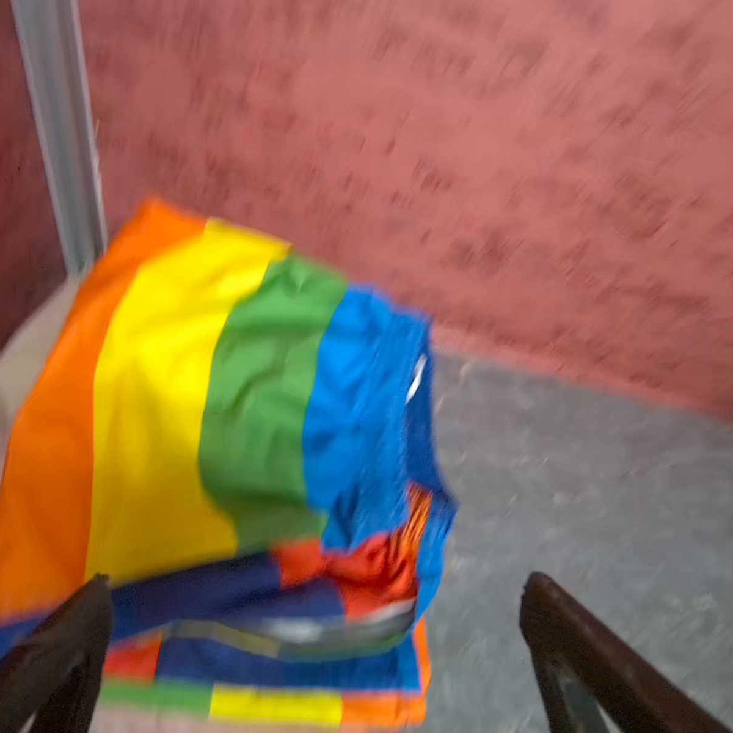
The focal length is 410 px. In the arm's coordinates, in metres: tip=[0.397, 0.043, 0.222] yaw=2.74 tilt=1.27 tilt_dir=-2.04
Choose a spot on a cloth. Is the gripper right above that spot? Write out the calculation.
Cloth: at (220, 469)
Going straight down, the gripper lands at: (236, 717)
Offset right in the picture ≈ -0.028 m
Offset up in the picture ≈ 0.103 m
Picture right, in the arm's axes = (cos(yaw), sin(yaw)) = (cos(2.74), sin(2.74)) = (-0.920, 0.391)
Picture up, in the arm's axes = (-sin(yaw), cos(yaw)) = (-0.391, -0.920)
Move = offset right · picture right + offset up · picture up = -0.028 · (-0.920, 0.391) + 0.103 · (-0.391, -0.920) = (-0.015, -0.106) m
New position = tip + move = (0.397, 0.043) + (-0.015, -0.106) = (0.382, -0.063) m
Distance to move = √((-0.015)² + (-0.106)²) = 0.107 m
Lined up (within 0.02 m)? 0.107 ≥ 0.02, so no
